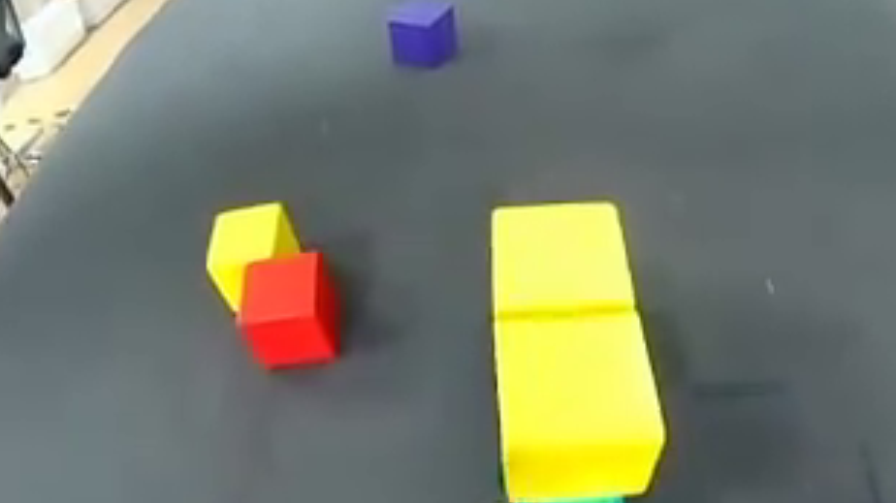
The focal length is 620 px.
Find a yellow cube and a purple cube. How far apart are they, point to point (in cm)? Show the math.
Yellow cube: at (574, 382), depth ~ 11.5 cm
Purple cube: at (420, 24), depth ~ 32.8 cm
Difference in the image plane ~ 19.0 cm
Depth difference = 32.8 - 11.5 = 21.3 cm
Distance = sqrt(difference in the image plane**2 + depth difference**2) = sqrt(19.0**2 + 21.3**2) = 28.5 cm
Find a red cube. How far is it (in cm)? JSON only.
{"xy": [292, 309], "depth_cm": 20.5}
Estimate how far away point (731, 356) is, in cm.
22.3
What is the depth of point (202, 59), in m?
0.378
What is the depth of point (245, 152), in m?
0.305
